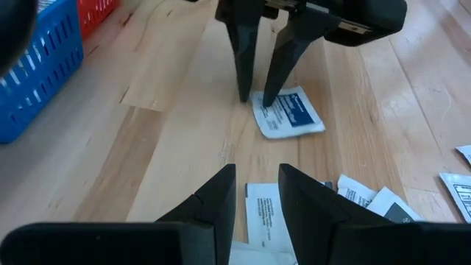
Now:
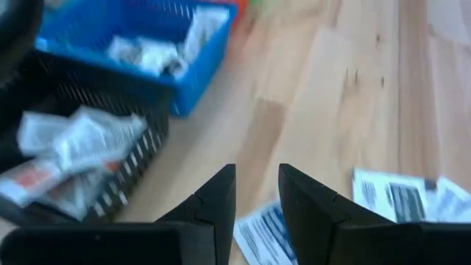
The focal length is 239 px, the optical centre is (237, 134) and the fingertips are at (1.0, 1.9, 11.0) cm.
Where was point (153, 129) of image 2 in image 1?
out of view
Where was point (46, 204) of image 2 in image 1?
out of view
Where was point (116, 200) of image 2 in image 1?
out of view
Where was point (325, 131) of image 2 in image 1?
[213, 140]
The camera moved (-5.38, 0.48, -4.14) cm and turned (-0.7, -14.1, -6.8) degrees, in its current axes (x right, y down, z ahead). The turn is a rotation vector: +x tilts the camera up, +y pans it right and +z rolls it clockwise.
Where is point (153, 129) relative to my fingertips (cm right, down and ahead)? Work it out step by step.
Same point in image 1: out of view, so can't triangulate
Depth by eye ≈ 16.6 cm
Right of the camera = (x - centre x) · depth / focal length = (153 - 237) · 16.6 / 239 = -5.8 cm
Down from the camera = (y - centre y) · depth / focal length = (129 - 134) · 16.6 / 239 = -0.3 cm
Offset = (right, down, depth) - fingertips = (-5.8, -0.3, 16.6) - (1.0, 1.9, 11.0) = (-6.8, -2.2, 5.6) cm
Between the fingers? no
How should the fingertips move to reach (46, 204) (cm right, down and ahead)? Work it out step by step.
Same point in image 1: out of view, so can't triangulate
Depth by eye ≈ 16.2 cm
Right of the camera ≈ -13.1 cm
Down from the camera ≈ 4.8 cm
Offset = (right, down, depth) - fingertips = (-13.1, 4.8, 16.2) - (1.0, 1.9, 11.0) = (-14.1, 2.9, 5.2) cm
Between the fingers? no
